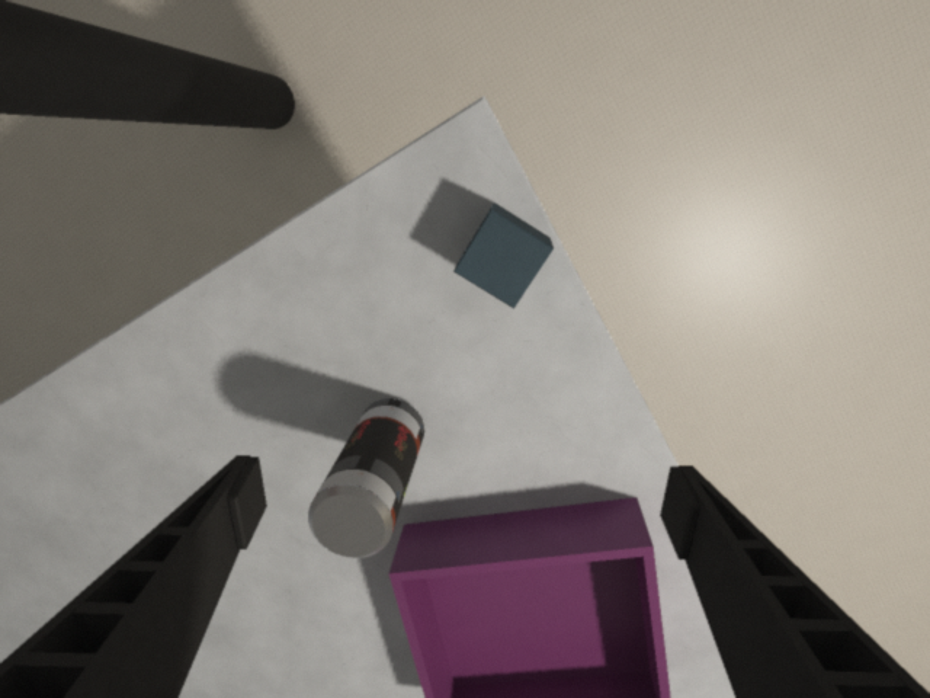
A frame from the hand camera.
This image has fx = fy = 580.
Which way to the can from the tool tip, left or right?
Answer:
Left.
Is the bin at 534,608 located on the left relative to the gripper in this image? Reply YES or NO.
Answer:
NO
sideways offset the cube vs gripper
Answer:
Approximately 2.3 cm right.
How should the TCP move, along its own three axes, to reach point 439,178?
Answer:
Travel 2.2 cm left, 1.7 cm up and 31.4 cm forward.
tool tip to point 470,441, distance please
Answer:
34.6 cm away.
